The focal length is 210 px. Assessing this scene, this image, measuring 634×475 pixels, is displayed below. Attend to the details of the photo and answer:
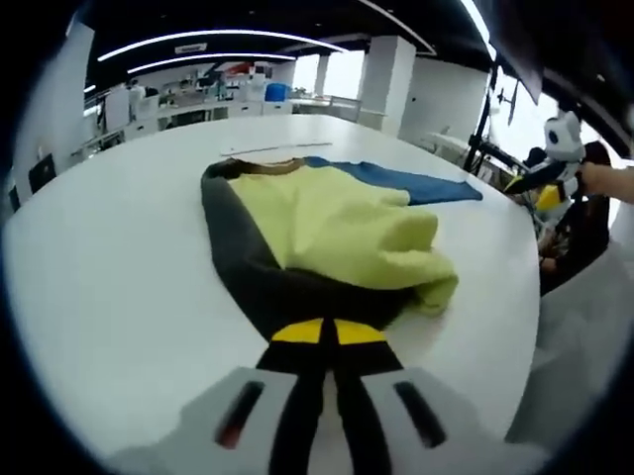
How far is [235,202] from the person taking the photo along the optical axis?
205 millimetres

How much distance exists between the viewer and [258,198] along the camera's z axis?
0.768ft

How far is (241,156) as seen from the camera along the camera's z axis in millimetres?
383

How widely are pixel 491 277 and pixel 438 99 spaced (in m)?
5.17

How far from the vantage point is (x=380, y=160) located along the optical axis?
47.5 centimetres

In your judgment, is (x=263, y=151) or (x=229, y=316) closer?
(x=229, y=316)

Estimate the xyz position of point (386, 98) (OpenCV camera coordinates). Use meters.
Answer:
(1.223, -2.710, 3.461)

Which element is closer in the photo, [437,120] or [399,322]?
[399,322]

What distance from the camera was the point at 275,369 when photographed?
6.4cm

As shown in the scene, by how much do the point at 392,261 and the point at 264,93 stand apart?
105.07 inches

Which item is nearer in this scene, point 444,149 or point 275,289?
point 275,289

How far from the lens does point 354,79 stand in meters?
4.38

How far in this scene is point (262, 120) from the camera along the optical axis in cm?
77.1

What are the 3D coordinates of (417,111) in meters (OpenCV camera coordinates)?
(2.199, -2.924, 4.068)

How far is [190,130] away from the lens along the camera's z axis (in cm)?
60.4

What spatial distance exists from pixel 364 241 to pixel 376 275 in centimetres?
2.3

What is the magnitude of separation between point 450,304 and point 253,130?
2.260ft

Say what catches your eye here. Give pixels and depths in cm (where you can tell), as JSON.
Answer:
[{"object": "thin pale strip", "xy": [268, 148], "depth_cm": 43.2}, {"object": "white table", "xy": [99, 257]}]
